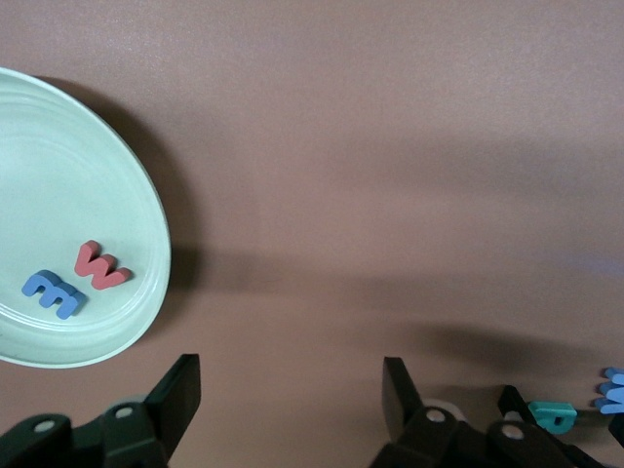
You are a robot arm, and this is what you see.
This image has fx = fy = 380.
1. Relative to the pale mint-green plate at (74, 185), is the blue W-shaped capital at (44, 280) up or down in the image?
down
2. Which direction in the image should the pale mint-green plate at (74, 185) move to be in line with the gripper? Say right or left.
right
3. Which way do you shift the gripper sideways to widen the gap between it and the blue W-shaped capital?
right
